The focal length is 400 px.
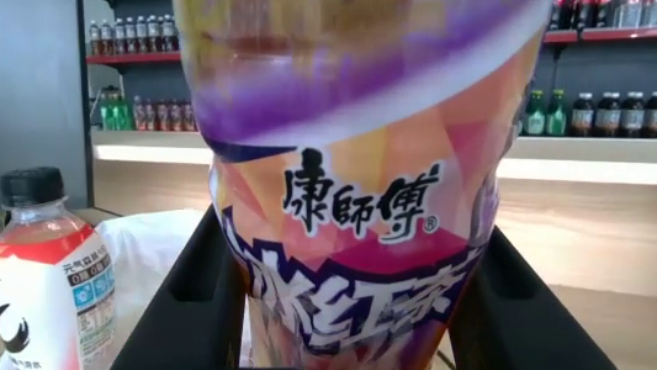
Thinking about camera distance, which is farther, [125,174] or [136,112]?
[136,112]

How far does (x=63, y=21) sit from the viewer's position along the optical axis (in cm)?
46.8

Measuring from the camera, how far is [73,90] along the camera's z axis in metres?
0.495

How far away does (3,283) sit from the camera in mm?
206

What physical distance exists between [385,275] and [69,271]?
0.695ft

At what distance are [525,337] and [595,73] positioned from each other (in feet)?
6.421

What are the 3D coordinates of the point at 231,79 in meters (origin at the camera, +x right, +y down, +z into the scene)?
(-0.015, -0.016, 0.061)

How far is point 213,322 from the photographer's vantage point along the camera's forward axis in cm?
7.4

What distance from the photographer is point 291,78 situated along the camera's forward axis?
0.058 meters

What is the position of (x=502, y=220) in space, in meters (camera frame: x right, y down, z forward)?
(0.213, 0.043, 0.502)

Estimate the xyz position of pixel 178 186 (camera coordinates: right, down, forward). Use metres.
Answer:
(-0.229, 0.002, 0.606)

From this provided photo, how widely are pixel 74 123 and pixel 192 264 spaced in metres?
0.516

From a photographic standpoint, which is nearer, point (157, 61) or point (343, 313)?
point (343, 313)

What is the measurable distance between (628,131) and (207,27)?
1879 millimetres

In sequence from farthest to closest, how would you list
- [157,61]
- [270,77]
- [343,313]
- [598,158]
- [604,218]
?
[157,61], [604,218], [598,158], [343,313], [270,77]

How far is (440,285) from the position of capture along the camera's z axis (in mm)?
80

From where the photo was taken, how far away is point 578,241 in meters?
0.484

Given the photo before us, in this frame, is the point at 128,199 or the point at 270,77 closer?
the point at 270,77

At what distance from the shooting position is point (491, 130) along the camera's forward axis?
0.065 m

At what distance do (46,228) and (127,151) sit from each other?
311 mm

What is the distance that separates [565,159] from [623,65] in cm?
161.5

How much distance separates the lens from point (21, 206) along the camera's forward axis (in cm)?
21.5

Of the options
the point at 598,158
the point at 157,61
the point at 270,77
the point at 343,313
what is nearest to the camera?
the point at 270,77
